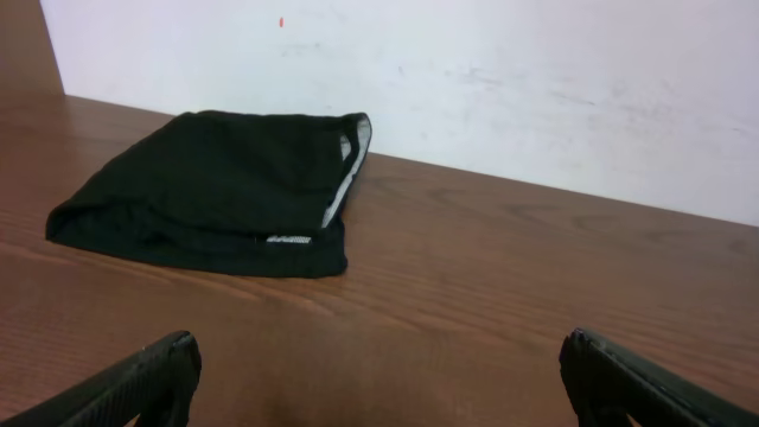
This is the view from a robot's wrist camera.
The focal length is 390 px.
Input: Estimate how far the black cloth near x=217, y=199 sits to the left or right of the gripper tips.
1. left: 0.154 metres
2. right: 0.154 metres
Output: 1
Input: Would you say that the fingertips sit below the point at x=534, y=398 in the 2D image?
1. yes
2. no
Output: 2
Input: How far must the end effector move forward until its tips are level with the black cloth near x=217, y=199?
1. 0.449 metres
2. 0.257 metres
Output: 2
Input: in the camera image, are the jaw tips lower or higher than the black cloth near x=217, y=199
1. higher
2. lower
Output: 2
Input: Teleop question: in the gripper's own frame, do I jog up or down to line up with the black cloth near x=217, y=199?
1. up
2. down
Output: 2
